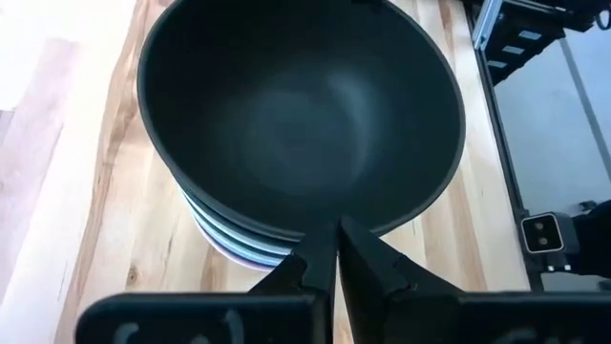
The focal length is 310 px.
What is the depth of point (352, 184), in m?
0.19
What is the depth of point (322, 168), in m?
0.19
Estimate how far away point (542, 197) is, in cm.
153.9
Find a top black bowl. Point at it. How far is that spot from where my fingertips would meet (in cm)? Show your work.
Where the fingertips would meet: at (336, 229), depth ≈ 11.0 cm
Top black bowl: at (300, 98), depth ≈ 20.5 cm
Ahead = object depth - fingertip depth = 20.5 - 11.0 = 9.5 cm
Right of the fingertips ≈ -1.5 cm
Down from the fingertips ≈ -7.0 cm
Straight-line distance = √(ahead² + right² + down²) = √(9.5² + (-1.5)² + (-7.0)²) = 11.9 cm
